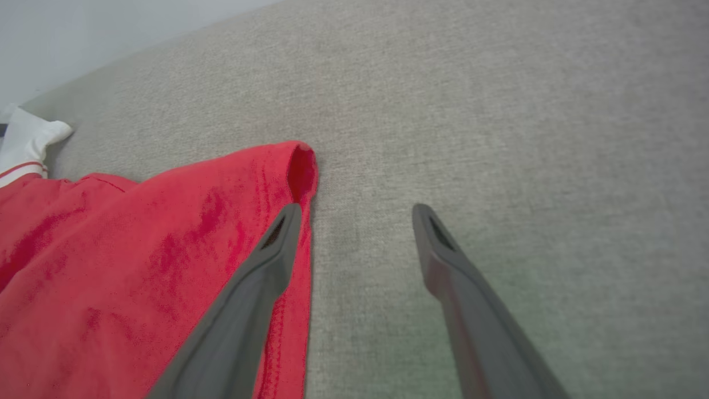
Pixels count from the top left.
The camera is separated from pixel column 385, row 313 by 12 centimeters.
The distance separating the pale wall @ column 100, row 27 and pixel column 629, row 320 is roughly 68 centimeters.
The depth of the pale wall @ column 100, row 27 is 42 centimeters.
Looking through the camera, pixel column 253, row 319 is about 7 centimeters away.
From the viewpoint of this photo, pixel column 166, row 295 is 14 centimeters away.
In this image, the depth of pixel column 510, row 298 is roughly 11 centimeters.
